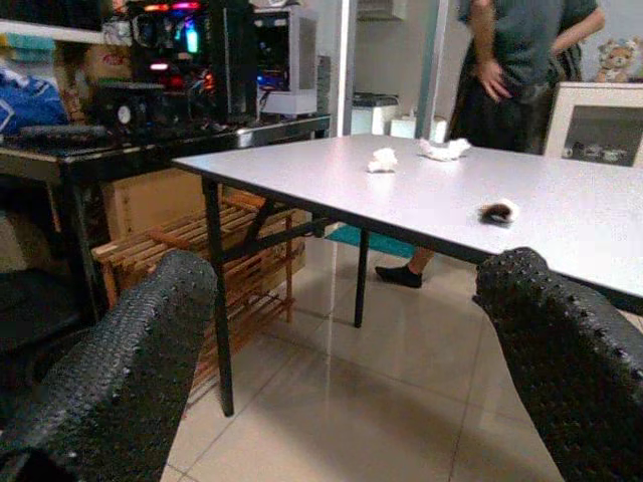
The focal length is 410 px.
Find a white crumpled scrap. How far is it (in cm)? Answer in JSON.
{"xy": [382, 160], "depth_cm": 80.6}
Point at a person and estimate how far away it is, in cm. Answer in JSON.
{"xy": [512, 60], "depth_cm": 124.9}
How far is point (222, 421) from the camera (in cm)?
106.2
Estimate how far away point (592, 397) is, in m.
0.065
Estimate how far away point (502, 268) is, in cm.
9.2
